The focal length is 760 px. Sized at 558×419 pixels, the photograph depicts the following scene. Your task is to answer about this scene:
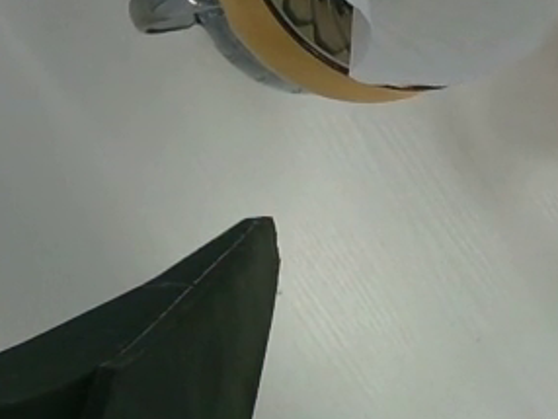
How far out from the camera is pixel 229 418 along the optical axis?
0.408ft

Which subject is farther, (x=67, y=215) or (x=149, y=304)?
(x=67, y=215)

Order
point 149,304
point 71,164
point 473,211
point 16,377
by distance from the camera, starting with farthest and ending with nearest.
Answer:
point 473,211, point 71,164, point 149,304, point 16,377

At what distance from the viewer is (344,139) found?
1.321 feet

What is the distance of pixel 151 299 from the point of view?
10.9 centimetres

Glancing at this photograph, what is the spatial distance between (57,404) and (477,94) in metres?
0.368

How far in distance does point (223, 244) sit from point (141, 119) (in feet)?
0.872

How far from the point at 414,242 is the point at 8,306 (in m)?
0.202

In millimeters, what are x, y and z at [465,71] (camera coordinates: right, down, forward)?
(57, -42, 225)

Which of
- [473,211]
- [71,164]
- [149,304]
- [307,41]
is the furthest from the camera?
[473,211]

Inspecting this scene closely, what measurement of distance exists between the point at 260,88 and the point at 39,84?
4.04 inches

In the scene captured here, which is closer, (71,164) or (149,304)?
(149,304)

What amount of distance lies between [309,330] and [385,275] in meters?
0.049

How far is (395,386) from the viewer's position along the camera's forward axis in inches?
16.75

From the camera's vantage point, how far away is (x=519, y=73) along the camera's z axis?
0.410 meters

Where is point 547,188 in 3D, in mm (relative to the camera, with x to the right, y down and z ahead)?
(154, -12, 421)

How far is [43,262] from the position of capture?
393 mm

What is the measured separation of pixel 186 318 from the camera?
4.09 inches

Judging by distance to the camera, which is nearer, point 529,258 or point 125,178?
point 125,178

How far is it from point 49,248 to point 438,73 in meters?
0.236

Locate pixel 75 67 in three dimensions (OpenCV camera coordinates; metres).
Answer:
(-0.095, -0.068, 0.382)

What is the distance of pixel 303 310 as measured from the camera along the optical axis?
0.413 m

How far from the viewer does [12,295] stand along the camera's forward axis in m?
0.394
